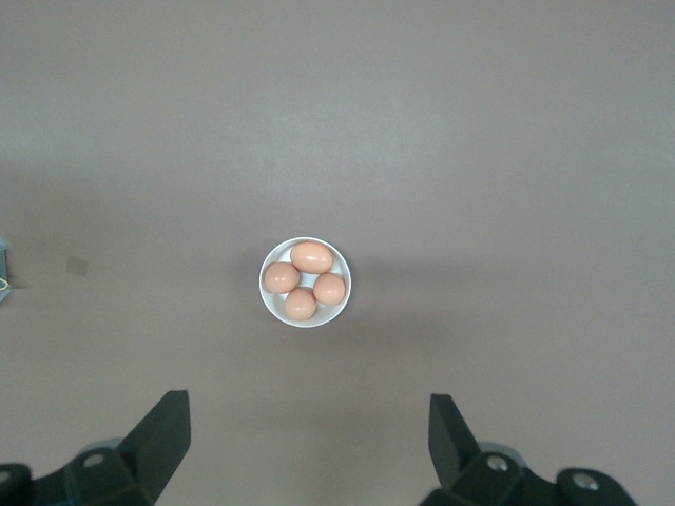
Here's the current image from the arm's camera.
Tell me how far it is between the bowl near (305, 281) and the spot at (274, 237). 75 millimeters.
Distance of the spot at (313, 206) relative to the spot at (64, 339)? 417 millimeters.
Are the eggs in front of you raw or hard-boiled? I can't tell from the photo whether the eggs are raw or cooked.
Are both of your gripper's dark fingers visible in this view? Yes, both dark fingers can be seen at the bottom of the view.
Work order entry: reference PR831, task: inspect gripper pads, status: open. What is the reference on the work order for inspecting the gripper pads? The work order reference is PR831.
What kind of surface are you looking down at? It's a plain, smooth greyish-beige surface.
please estimate depth for the bowl near (305, 281) 569 millimeters.
